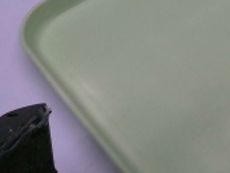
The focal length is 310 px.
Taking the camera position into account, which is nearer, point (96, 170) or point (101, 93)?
point (96, 170)

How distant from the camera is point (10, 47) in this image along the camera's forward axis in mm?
220

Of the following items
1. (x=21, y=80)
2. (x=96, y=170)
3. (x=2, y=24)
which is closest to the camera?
(x=96, y=170)

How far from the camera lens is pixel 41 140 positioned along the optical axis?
3.60 inches

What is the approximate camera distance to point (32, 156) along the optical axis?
0.285ft

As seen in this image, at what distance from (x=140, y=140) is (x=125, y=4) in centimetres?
10.6

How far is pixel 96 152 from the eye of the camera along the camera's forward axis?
0.533ft

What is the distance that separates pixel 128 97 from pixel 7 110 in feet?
0.23

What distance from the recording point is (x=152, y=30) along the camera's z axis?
20.4cm

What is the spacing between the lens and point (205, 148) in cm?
14.9

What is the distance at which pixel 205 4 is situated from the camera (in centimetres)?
21.0

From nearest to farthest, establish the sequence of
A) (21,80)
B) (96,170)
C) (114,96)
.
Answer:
(96,170) → (114,96) → (21,80)

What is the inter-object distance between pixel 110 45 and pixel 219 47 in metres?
0.07

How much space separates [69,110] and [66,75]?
0.02m

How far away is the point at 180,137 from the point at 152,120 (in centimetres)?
1.8

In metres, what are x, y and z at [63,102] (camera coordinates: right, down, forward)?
(-0.029, 0.009, 0.185)

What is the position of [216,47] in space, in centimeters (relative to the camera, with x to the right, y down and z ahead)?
(6.4, -2.5, 18.7)

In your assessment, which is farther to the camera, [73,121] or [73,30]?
[73,30]

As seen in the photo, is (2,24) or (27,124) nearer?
(27,124)

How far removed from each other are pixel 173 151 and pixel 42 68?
0.09 metres

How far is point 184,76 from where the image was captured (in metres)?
0.18

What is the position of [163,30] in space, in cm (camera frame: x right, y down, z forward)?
(3.2, -3.7, 20.3)

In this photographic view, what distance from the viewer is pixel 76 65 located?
19.7cm
